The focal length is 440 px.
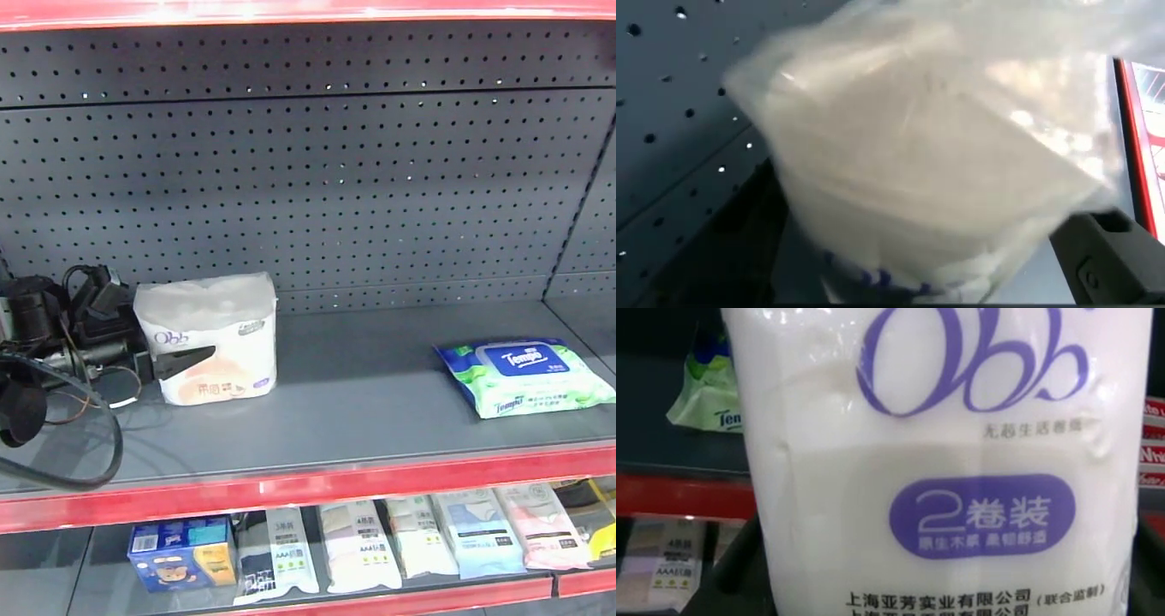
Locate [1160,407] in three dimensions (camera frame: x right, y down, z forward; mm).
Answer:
(300, -60, 479)

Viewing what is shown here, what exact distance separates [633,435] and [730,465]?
0.086m

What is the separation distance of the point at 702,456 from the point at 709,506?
0.044 meters

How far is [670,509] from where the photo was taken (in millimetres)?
379

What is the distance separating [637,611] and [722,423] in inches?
18.04

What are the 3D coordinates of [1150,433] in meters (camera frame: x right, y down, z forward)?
(0.290, -0.032, 0.479)

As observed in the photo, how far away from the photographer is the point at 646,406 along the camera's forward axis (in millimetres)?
403

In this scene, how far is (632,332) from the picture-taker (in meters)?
0.451

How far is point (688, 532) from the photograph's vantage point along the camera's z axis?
0.742 m

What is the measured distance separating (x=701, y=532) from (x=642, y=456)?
16.38 inches

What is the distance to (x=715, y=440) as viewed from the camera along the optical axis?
0.394m

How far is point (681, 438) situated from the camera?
15.30 inches

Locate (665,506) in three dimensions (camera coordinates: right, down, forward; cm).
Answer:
(-19.4, 3.9, 37.7)

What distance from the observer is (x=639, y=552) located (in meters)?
0.709

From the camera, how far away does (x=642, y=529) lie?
28.84 inches

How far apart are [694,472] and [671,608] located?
16.28 inches

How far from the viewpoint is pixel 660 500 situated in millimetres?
374
